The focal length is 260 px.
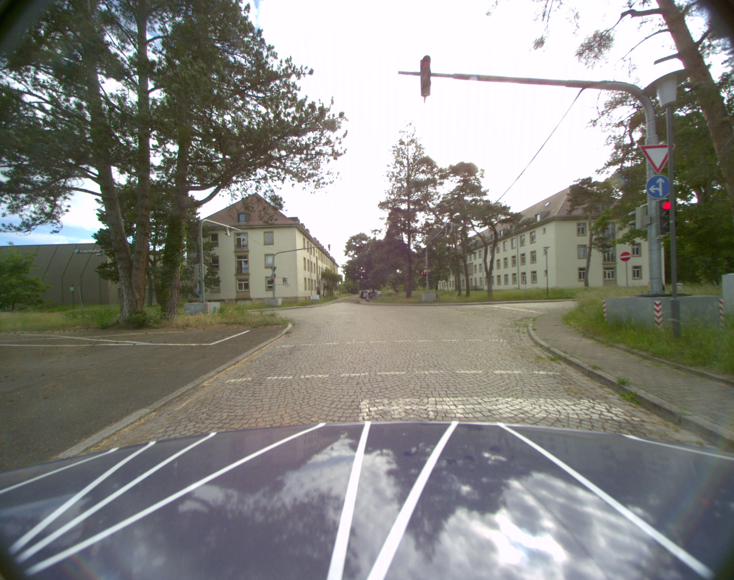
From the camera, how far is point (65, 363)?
6458 mm

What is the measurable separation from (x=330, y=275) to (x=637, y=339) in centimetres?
5503

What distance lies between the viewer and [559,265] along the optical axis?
131 feet

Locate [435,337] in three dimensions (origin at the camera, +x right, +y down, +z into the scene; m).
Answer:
(2.28, 1.52, 8.80)

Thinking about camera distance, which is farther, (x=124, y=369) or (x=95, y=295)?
(x=95, y=295)

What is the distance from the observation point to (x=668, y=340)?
5145 mm

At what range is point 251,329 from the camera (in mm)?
11138

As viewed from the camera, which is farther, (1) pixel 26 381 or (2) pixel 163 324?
(2) pixel 163 324

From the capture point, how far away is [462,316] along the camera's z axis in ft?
49.0

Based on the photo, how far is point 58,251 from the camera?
39.0 meters

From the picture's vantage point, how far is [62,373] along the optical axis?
18.5 feet

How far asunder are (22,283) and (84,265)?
600 inches

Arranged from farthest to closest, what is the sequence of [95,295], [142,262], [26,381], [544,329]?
1. [95,295]
2. [142,262]
3. [544,329]
4. [26,381]

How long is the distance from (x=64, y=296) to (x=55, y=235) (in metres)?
39.5

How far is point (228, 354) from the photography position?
7.28 m

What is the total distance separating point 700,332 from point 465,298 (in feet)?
90.8

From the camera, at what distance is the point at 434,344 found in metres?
7.69

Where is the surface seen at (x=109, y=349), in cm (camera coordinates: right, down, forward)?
(-789, 172, 786)

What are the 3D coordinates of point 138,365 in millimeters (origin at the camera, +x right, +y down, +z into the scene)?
(-5598, 1755, 6266)

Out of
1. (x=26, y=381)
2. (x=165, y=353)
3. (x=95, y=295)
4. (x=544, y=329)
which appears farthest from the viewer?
(x=95, y=295)

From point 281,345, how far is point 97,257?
49.2 m

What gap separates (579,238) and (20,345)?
55.1m

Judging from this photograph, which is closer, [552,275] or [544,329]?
[544,329]
